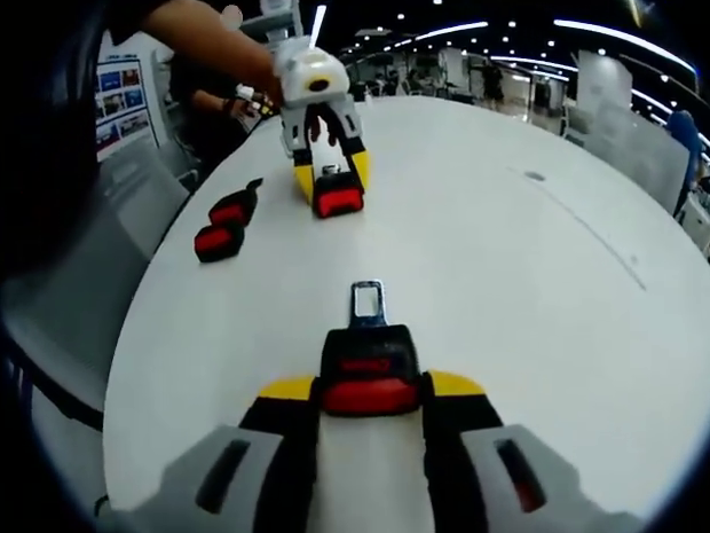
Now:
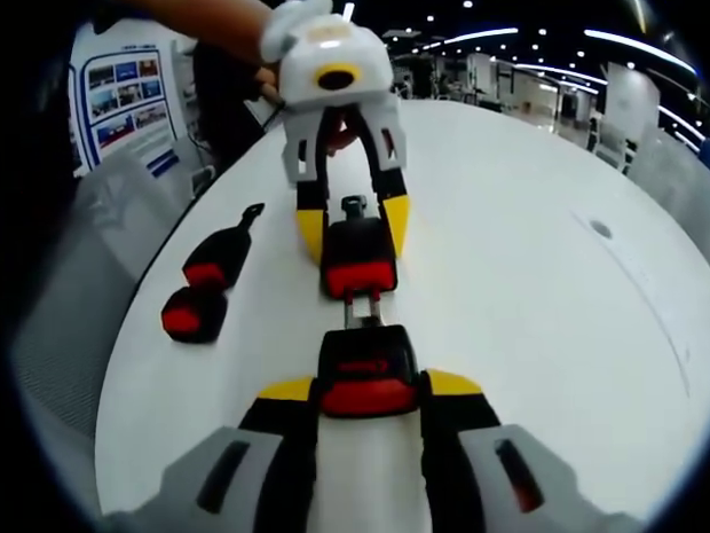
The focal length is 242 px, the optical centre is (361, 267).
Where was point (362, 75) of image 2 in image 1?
[333, 82]
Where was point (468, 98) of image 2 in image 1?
[440, 92]
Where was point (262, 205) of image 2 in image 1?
[261, 179]
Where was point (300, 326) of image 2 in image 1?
[300, 235]
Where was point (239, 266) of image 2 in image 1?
[251, 213]
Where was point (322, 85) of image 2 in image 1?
[311, 89]
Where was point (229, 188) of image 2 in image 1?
[227, 175]
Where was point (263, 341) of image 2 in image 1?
[275, 247]
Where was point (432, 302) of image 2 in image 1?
[388, 214]
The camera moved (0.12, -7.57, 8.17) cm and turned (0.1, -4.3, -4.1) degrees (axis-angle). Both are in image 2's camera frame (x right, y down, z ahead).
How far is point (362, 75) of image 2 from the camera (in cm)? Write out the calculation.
In image 1: (333, 82)
Lens distortion: too large to triangulate
Depth ≈ 11.1 cm
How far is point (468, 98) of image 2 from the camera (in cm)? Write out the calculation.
In image 1: (440, 92)
Lens distortion: too large to triangulate
Depth ≈ 412.6 cm
